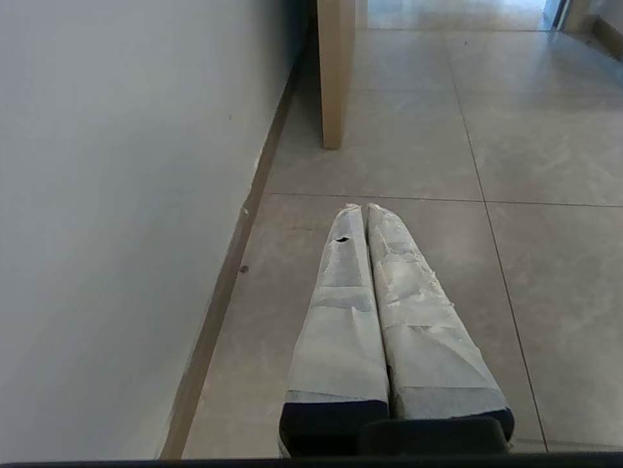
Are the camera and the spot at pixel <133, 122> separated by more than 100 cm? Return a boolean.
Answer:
false
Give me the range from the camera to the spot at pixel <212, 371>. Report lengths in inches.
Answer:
31.4
